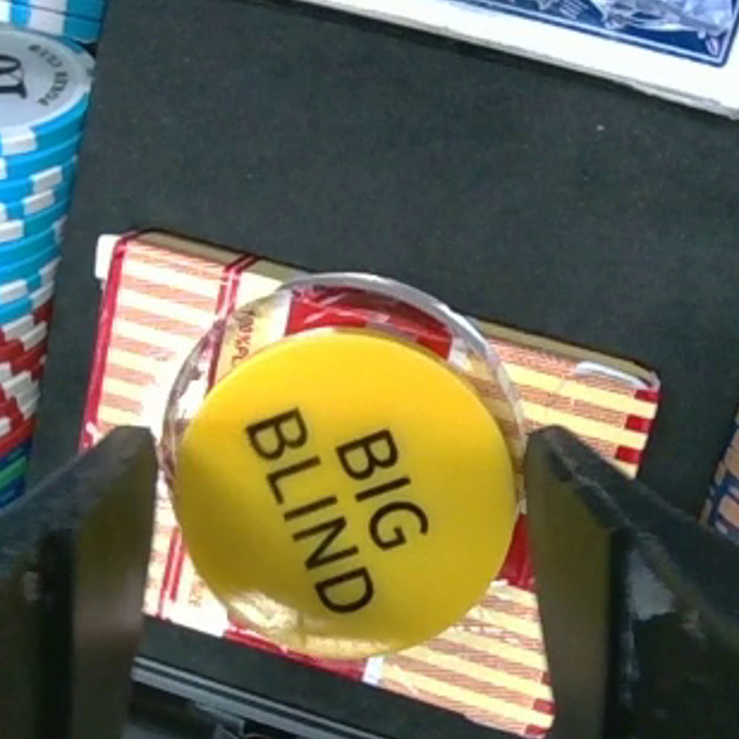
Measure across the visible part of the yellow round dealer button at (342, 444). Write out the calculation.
Real size ≈ 6.0 cm
Edges: (299, 276), (396, 653)
Size in the image = √((396 - 299)² + (653 - 276)²) = 389 px
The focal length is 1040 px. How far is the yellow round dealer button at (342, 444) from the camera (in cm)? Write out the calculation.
Distance = focal length · real size / size in the image = 1040 · 6.0 / 389 = 16.0 cm
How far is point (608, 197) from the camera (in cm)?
15.8
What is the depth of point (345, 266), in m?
0.17
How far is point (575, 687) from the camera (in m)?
0.12
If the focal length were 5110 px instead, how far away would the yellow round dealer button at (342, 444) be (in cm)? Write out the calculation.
Distance = focal length · real size / size in the image = 5110 · 6.0 / 389 = 78.8 cm
